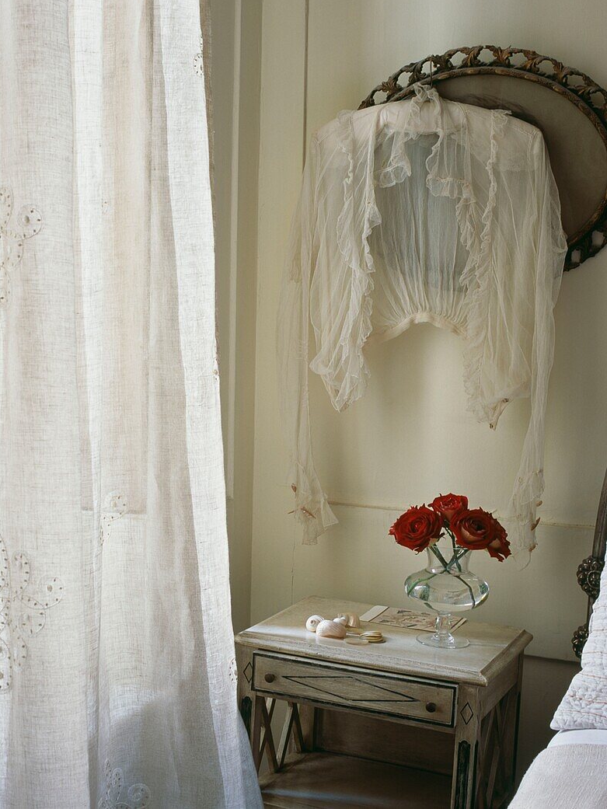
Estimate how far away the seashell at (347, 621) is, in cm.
214.6
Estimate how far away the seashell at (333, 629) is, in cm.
208.0
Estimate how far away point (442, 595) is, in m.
2.047
